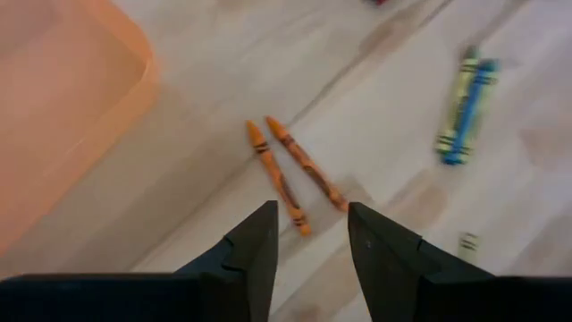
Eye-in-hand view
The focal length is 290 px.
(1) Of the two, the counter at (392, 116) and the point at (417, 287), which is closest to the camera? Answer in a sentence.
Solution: Checking the counter at (392, 116) against the point at (417, 287), the one with less depth is the point at (417, 287).
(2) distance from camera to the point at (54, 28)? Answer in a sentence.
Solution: Measured from the camera, the point at (54, 28) is 17.3 cm away.
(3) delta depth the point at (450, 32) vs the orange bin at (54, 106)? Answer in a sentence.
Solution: Seen from the camera, the point at (450, 32) lies further off than the orange bin at (54, 106) by about 5.4 cm.
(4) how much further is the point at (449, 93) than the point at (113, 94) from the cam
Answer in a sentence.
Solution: With the point at (113, 94) set to zero depth, the point at (449, 93) sits at 5.3 cm.
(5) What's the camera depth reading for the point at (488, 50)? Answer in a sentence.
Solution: The point at (488, 50) has a depth from the camera of 24.1 cm.
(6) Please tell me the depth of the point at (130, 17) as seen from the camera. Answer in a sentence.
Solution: Looking through the camera, the point at (130, 17) is about 18.2 cm away.
